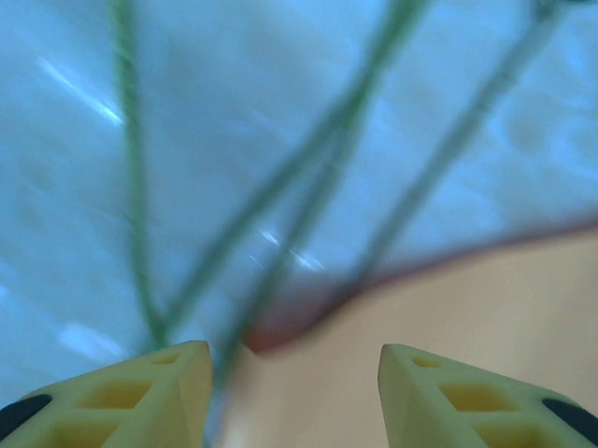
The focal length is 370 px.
[request] what depth is pixel x=488, y=220 at
Give it in millimetres. Roughly is fine. Write numbers in words.
[reply] Two hundred fourteen millimetres.
[request] How far does pixel x=588, y=221 lie from the point of view of this shot (millimetres)? Roughly is fine. Write numbers in words.
[reply] Two hundred forty millimetres.
[request] From the camera, how far is pixel x=349, y=235 (millimetres)? Roughly is fine. Write numbers in words.
[reply] One hundred eighty-nine millimetres.
[request] Give me the direct distance from pixel x=349, y=235 to pixel x=588, y=221. Give it in millimetres. Roughly is fine. Write numbers in words.
[reply] One hundred seventy-three millimetres.
